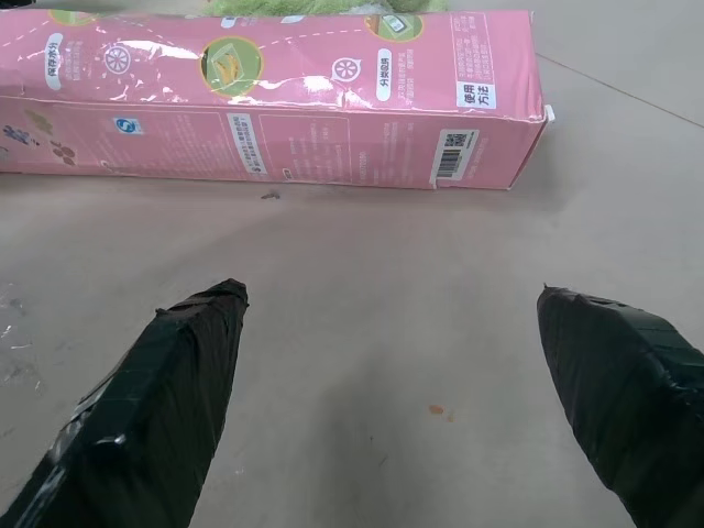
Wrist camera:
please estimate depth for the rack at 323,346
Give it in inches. No rack visible
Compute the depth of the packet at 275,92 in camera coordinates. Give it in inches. 6.5
